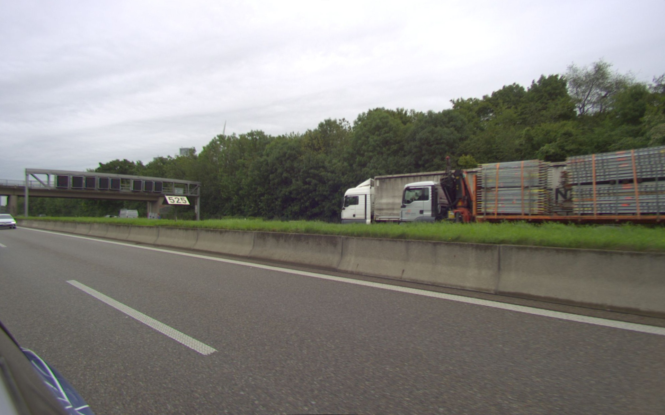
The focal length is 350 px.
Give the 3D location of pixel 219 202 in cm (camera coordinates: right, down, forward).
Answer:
(-2115, -67, 6770)

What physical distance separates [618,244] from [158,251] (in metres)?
13.5

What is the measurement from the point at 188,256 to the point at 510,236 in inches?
381

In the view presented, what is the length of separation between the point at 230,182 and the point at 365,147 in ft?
110

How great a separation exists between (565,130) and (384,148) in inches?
820

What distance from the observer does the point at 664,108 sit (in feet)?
92.7

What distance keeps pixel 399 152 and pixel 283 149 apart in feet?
63.7

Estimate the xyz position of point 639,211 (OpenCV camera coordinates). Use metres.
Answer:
(10.74, 0.16, 11.90)

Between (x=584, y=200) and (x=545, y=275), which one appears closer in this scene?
(x=545, y=275)

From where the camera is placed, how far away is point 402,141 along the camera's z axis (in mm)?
44103

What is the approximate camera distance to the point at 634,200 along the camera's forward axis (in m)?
12.0

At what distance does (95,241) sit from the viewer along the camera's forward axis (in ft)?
62.3

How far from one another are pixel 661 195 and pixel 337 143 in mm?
41276

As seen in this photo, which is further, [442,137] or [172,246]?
[442,137]

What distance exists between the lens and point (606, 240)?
517 cm

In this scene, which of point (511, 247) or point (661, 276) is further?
point (511, 247)

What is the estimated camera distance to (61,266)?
980 cm

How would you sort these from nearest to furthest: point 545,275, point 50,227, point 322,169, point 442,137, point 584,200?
point 545,275 → point 584,200 → point 50,227 → point 442,137 → point 322,169

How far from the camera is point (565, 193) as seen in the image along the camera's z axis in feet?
40.1

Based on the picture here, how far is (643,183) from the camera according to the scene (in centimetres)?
1105

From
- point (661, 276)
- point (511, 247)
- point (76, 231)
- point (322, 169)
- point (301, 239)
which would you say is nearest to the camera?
point (661, 276)

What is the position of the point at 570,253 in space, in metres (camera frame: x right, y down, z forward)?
(3.72, 0.70, 5.27)

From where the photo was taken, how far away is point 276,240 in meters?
9.81
